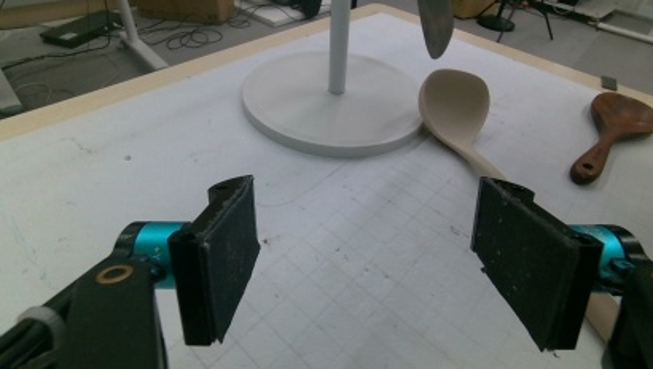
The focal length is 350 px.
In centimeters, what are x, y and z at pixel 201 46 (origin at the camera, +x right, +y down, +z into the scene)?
(-66.4, -73.2, 183.6)

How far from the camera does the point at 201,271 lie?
0.071 meters

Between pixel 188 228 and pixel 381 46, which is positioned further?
pixel 381 46

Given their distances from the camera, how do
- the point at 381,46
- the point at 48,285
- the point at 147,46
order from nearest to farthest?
the point at 48,285, the point at 381,46, the point at 147,46

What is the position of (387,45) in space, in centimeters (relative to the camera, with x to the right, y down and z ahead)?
(9.3, -21.2, 52.2)

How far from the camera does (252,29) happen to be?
6.747ft

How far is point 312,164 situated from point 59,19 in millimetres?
2364

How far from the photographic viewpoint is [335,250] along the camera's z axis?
25.0 cm

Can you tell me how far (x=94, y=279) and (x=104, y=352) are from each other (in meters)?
0.021

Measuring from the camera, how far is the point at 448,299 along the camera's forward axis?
22.8 cm

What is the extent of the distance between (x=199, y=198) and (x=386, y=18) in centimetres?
49.8

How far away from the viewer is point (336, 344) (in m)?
0.203

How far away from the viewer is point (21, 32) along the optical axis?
1821mm

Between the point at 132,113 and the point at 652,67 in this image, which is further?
the point at 652,67

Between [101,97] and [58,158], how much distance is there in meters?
0.105

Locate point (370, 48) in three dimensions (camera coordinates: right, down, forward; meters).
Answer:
(0.065, -0.202, 0.511)

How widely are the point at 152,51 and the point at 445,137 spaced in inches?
66.71

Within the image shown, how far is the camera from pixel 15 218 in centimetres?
25.0

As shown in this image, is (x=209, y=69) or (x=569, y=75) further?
(x=569, y=75)

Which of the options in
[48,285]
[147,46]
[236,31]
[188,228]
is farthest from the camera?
[236,31]

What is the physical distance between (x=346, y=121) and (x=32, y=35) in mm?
2249

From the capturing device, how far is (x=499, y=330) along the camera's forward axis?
0.707 ft

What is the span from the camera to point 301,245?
25.1 cm
